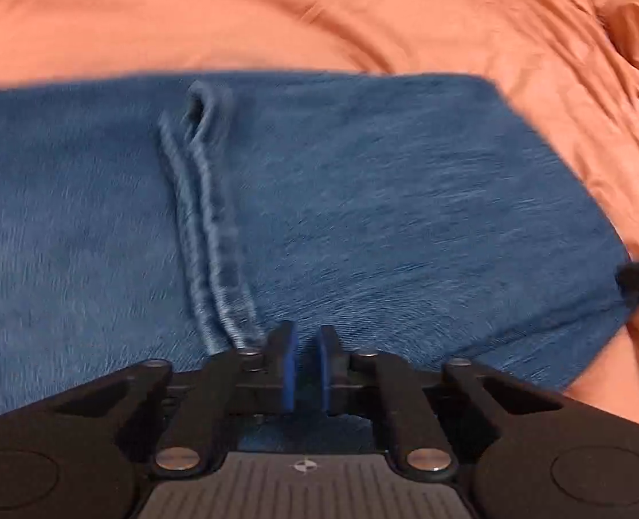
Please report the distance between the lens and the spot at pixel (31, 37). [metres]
Somewhere near 0.225 metres.

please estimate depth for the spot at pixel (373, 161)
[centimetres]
24.0 centimetres or so.

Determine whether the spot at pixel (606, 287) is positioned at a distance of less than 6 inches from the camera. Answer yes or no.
no

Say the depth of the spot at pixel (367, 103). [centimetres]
It's 26.7 centimetres away.

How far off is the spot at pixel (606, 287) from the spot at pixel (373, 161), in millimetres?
Straight line: 162 millimetres.

